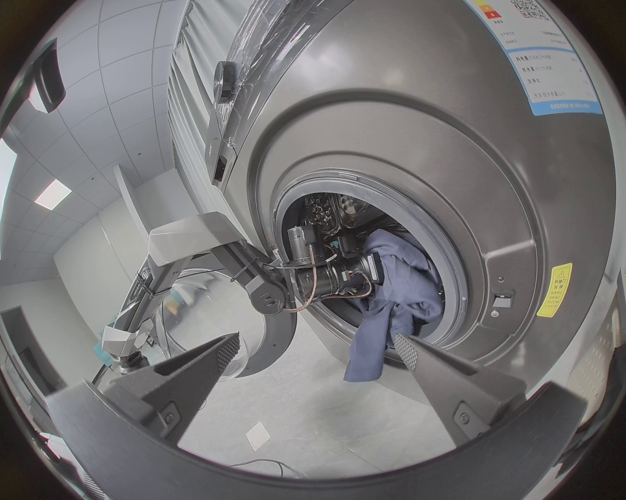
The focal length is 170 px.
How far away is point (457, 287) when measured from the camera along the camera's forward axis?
0.123m

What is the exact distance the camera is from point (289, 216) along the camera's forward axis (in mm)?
276

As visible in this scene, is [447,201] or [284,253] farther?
[284,253]

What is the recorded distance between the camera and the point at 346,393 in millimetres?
466

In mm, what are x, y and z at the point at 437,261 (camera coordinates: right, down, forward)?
(107, 10, 127)

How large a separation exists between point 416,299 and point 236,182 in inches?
14.59

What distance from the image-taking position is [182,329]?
0.357m

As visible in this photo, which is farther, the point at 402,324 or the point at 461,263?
the point at 402,324

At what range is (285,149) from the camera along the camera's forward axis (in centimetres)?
18.0

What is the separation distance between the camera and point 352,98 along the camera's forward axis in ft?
0.316

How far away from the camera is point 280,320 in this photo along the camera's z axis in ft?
1.325

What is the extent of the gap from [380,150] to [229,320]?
449mm

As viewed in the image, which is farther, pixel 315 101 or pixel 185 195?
pixel 185 195

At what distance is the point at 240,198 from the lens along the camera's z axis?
33.3 cm

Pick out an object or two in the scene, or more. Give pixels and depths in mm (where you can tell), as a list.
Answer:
- garment (391, 307): 256 mm
- machine (456, 131)
- pale grey floor (325, 423)
- open door (278, 338): 420 mm

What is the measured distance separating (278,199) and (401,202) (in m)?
0.177

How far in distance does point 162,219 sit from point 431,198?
4474 millimetres

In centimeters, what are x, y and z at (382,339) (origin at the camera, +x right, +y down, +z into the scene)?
(11.4, 14.9, 25.1)
